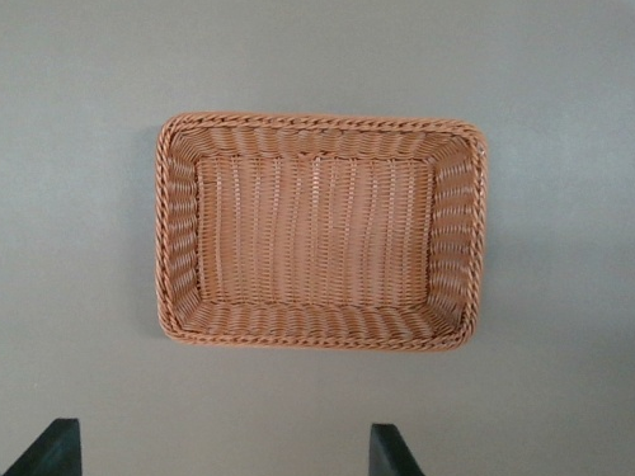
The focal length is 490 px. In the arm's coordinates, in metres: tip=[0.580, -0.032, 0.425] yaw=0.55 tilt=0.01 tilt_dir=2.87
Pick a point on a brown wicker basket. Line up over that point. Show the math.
Brown wicker basket: at (313, 230)
Spot straight below the gripper: (252, 289)
Error right in the picture ≈ 0.073 m
Error up in the picture ≈ 0.068 m
Picture right, in the arm's axes = (cos(yaw), sin(yaw)) = (cos(0.55), sin(0.55)) = (0.853, 0.523)
Picture up, in the arm's axes = (-sin(yaw), cos(yaw)) = (-0.523, 0.853)
Move = error right * picture right + error up * picture up = 0.073 * (0.853, 0.523) + 0.068 * (-0.523, 0.853) = (0.027, 0.096) m
Goal = tip + move = (0.580, -0.032) + (0.027, 0.096) = (0.607, 0.064) m
Distance to move = sqrt(0.027^2 + 0.096^2) = 0.100 m
Lined up before moving (within 0.02 m)? 0.100 >= 0.02, so no
